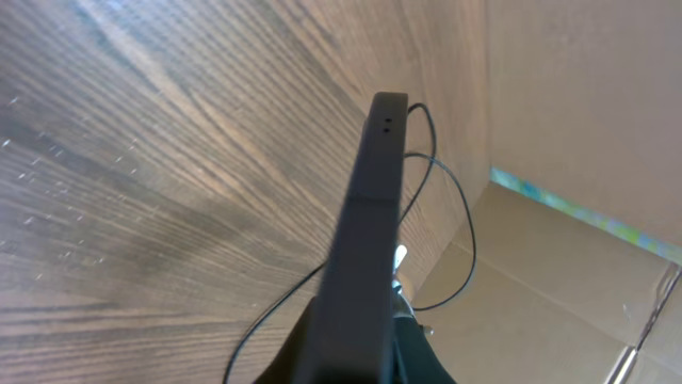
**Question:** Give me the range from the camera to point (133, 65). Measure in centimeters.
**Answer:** 20.4

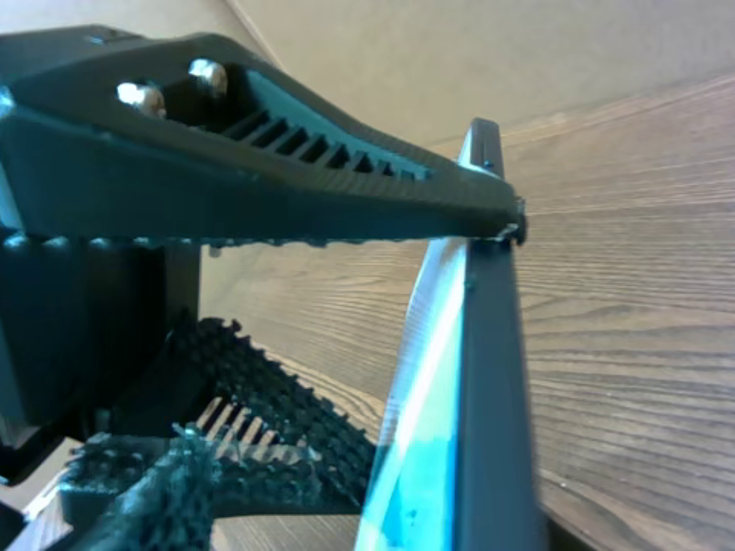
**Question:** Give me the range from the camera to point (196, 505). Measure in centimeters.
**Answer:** 7.7

